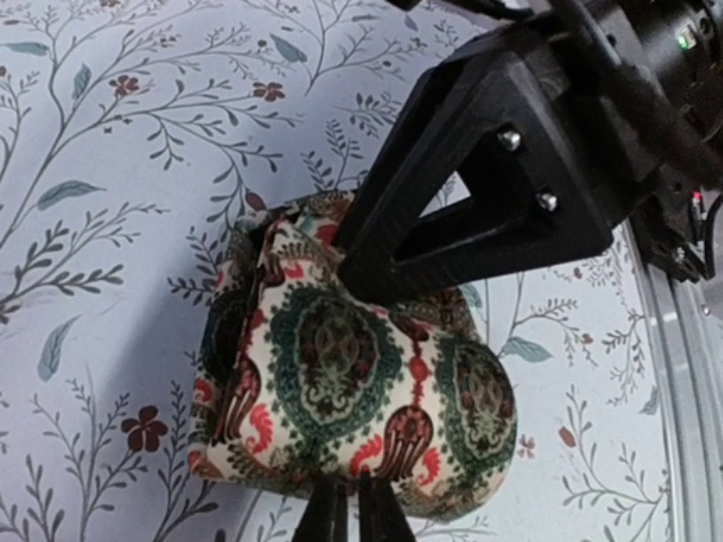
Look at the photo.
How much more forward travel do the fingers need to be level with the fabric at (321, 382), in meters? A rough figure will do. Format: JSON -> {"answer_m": 0.01}
